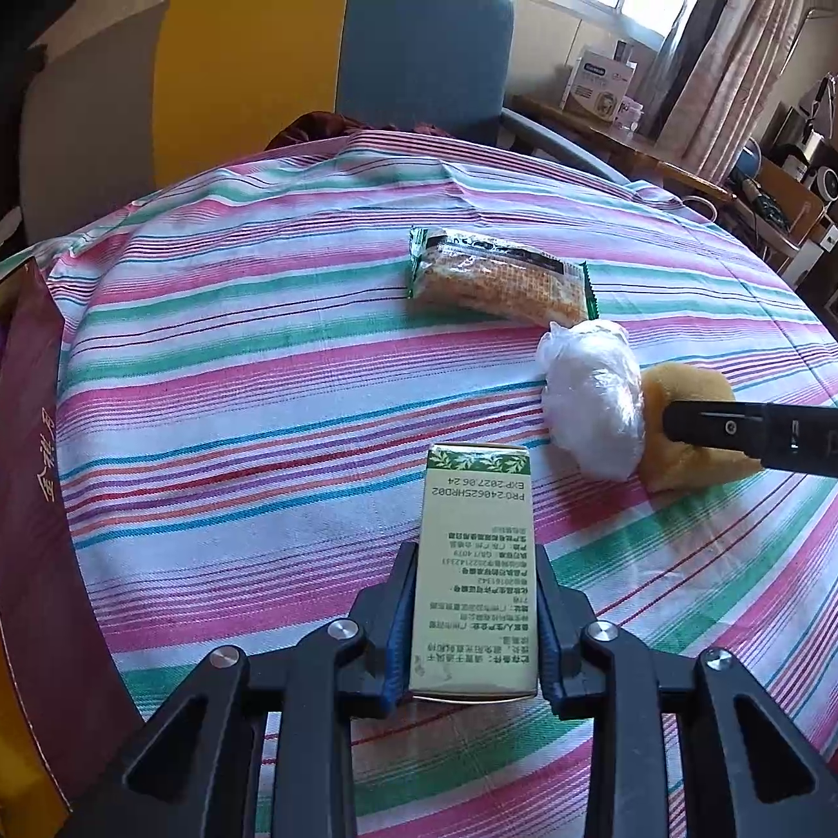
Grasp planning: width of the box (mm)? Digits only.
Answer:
29
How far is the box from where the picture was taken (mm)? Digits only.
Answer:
95
